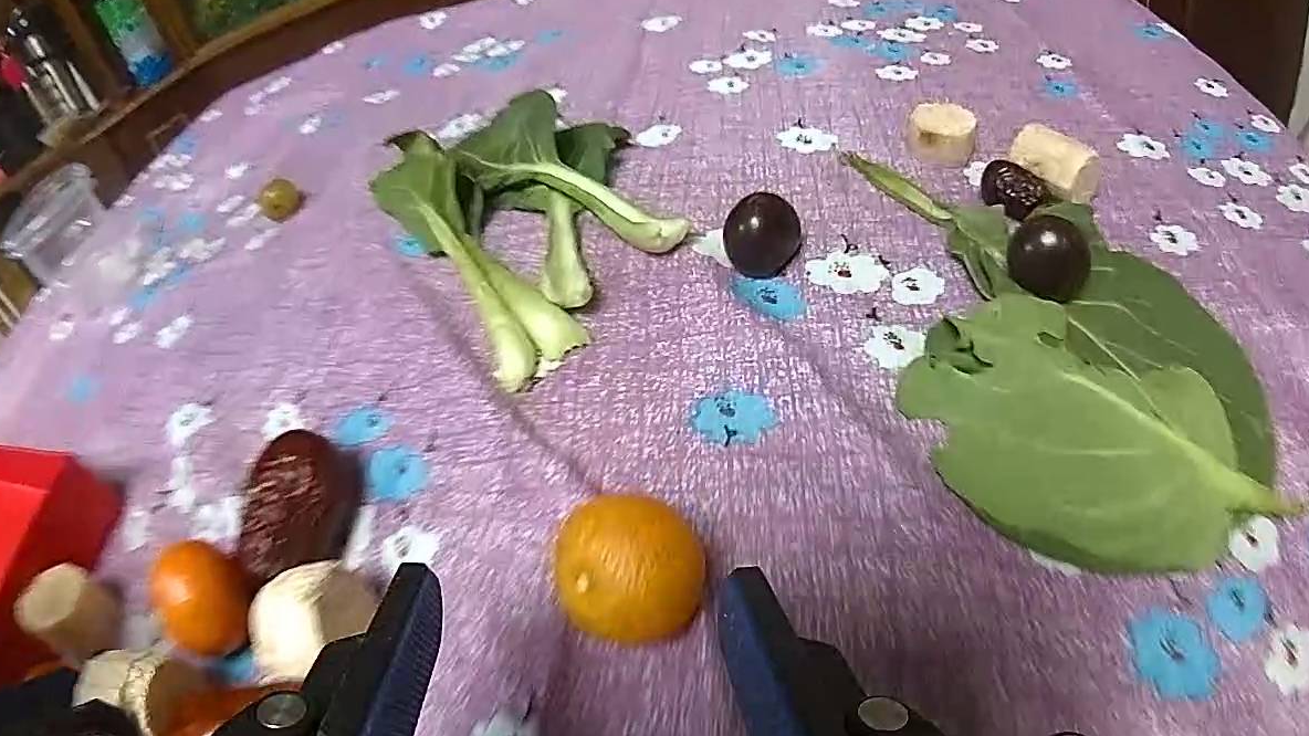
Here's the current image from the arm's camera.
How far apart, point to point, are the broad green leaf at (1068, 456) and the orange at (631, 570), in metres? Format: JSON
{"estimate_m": 0.11}

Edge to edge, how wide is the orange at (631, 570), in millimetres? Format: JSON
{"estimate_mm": 31}

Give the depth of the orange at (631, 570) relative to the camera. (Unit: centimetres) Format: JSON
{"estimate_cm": 13}

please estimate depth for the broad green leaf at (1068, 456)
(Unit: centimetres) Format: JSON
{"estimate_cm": 14}

